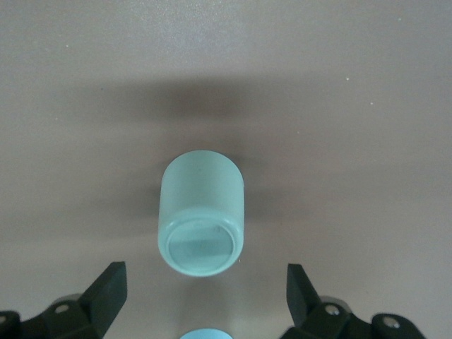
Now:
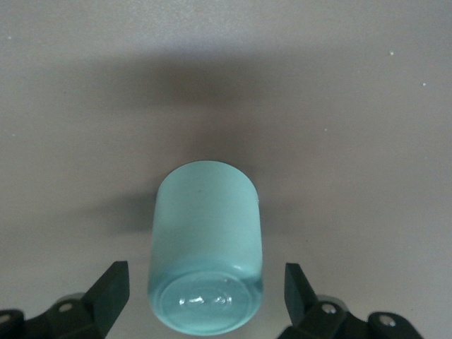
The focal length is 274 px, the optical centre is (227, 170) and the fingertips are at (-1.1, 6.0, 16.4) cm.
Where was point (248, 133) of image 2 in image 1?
[238, 131]
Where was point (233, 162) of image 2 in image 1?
[224, 152]
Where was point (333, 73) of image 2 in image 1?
[304, 90]
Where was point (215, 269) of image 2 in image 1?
[209, 219]
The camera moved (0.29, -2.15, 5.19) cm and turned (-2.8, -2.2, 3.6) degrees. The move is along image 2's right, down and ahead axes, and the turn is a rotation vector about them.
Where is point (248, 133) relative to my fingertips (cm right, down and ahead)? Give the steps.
Same point in image 1: (238, 131)
Lens distortion: small
With the camera's turn undone = (238, 131) rotated by (2.8, 2.2, -3.6) degrees = (246, 116)
Disparity in y = 116 − 133 = -17 px
Pixels from centre = 116 − 170 = -54 px
Depth = (focal length × move down − pixels from centre × move ahead) ÷ disparity = (274 × (-2.15) − (-54) × 5.19) ÷ (-17) = (-589.1 − (-280.26)) ÷ (-17) = -308.84 ÷ (-17) = 18.2 cm
Right of the camera = (x − centre x) × depth ÷ focal length = (248 − 227) × 18.2 ÷ 274 = 1.4 cm
Down from the camera = (y − centre y) × depth ÷ focal length = (133 − 170) × 18.2 ÷ 274 = -2.5 cm
From the fingertips = (right, down, depth) − fingertips = (1.4, -2.5, 18.2) − (-1.1, 6.0, 16.4) = (2.5, -8.5, 1.8) cm
If I closed now, would that point be between the fingertips? no
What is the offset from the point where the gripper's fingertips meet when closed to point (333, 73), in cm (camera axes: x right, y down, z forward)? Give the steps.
Same point in image 1: (304, 90)
Lens distortion: small
With the camera's turn undone = (304, 90) rotated by (2.8, 2.2, -3.6) degrees = (311, 69)
Disparity in x = 311 − 333 = -22 px
Pixels from centre = 311 − 227 = 84 px
Depth = (focal length × move right − pixels from centre × move ahead) ÷ disparity = (274 × 0.29 − 84 × 5.19) ÷ (-22) = (79.46 − 435.96) ÷ (-22) = -356.5 ÷ (-22) = 16.2 cm
Right of the camera = (x − centre x) × depth ÷ focal length = (333 − 227) × 16.2 ÷ 274 = 6.3 cm
Down from the camera = (y − centre y) × depth ÷ focal length = (73 − 170) × 16.2 ÷ 274 = -5.7 cm
From the fingertips = (right, down, depth) − fingertips = (6.3, -5.7, 16.2) − (-1.1, 6.0, 16.4) = (7.4, -11.7, -0.2) cm
If I closed now, would that point be between the fingertips? no
